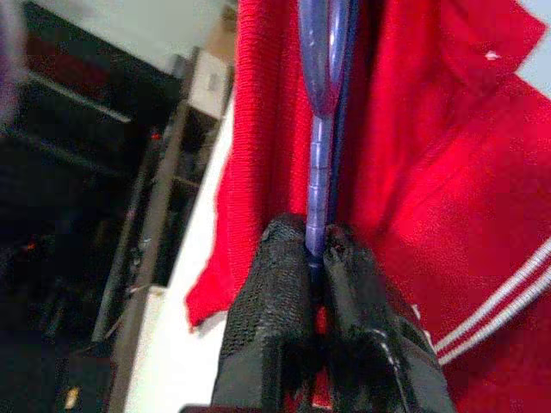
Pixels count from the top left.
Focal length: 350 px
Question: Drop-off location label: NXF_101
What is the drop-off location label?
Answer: NXF_101

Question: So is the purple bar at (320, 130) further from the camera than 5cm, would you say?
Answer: yep

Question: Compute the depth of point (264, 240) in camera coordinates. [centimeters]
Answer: Looks like 8.0cm.

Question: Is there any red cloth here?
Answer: Yes, there is red cloth in the photo.

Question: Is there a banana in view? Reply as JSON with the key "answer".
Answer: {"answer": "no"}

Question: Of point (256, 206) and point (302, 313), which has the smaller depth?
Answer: Point (302, 313) is nearer the lens.

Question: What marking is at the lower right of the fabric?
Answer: It has two pale parallel stripes.

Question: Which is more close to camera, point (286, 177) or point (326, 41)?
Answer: Point (326, 41) is closest.

